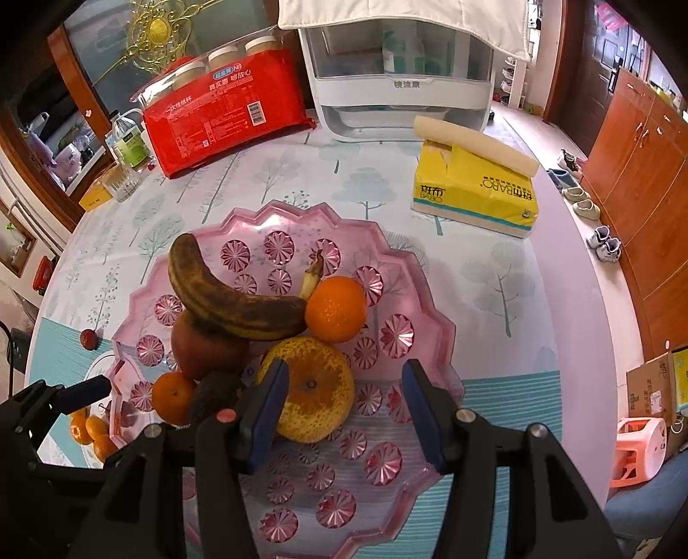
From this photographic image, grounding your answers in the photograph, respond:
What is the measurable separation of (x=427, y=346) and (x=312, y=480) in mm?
120

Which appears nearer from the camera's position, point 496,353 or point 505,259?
point 496,353

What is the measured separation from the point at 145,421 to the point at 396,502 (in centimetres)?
20.1

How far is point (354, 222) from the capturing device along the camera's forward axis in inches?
7.26

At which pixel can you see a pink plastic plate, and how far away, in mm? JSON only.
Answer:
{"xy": [300, 215], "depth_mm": 201}

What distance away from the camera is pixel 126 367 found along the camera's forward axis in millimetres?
165

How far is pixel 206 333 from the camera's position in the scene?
0.543 feet

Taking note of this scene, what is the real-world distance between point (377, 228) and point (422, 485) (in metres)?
0.161

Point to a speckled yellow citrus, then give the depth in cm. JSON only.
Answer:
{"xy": [314, 387], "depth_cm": 14.6}

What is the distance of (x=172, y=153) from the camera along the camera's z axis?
34.2cm

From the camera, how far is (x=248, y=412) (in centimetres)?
7.8

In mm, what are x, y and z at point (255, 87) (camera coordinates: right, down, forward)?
(-142, -331, 302)

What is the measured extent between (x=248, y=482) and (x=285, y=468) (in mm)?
32

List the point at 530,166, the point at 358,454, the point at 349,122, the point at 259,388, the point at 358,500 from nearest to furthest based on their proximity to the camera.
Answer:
the point at 259,388 < the point at 358,500 < the point at 358,454 < the point at 530,166 < the point at 349,122

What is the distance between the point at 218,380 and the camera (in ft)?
0.456

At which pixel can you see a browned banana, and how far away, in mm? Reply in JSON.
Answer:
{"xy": [228, 301], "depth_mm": 158}

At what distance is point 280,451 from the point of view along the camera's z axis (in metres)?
0.174

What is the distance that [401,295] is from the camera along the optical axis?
0.168 meters

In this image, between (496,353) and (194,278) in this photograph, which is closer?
(194,278)

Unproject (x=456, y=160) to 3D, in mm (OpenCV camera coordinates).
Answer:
(108, -132, 214)
